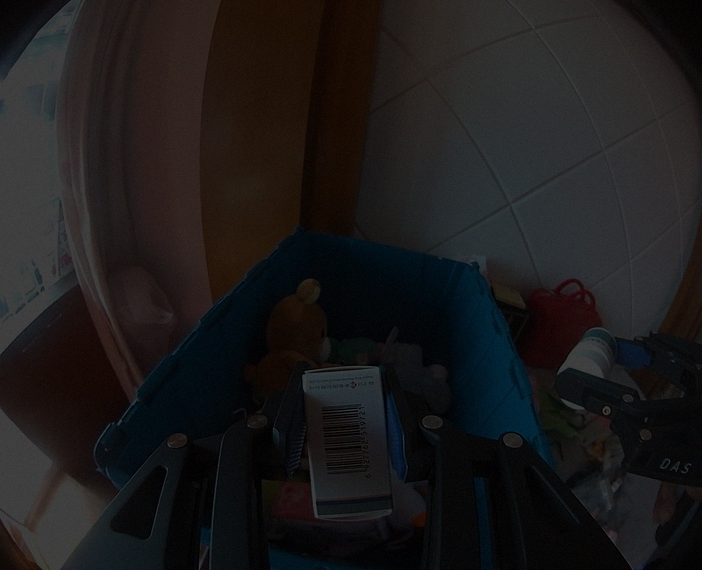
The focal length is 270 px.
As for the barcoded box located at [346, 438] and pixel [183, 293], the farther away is pixel [183, 293].
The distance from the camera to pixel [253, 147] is 541mm.
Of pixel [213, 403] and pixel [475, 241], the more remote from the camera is pixel [475, 241].
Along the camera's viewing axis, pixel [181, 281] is 1024mm out.
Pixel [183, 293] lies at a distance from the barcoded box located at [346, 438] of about 1221mm.
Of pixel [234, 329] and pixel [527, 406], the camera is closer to pixel [527, 406].
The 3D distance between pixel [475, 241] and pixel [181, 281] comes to 1143mm.
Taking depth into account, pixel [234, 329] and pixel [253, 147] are 456mm apart.
